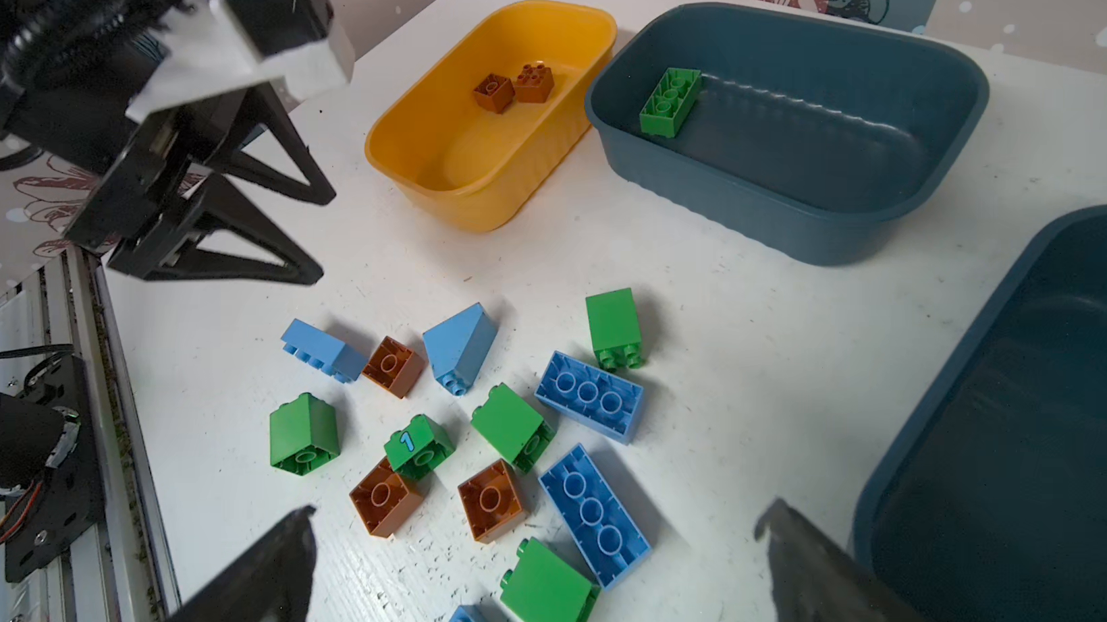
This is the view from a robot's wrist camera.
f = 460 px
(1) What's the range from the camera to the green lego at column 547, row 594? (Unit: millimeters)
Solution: It's roughly 229 millimeters from the lens.
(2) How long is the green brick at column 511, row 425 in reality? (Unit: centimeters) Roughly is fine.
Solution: Best guess, 5 centimeters.
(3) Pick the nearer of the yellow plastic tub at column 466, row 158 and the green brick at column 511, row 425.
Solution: The green brick is in front.
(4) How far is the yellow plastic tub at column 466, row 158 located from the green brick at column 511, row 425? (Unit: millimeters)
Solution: Just about 282 millimeters.
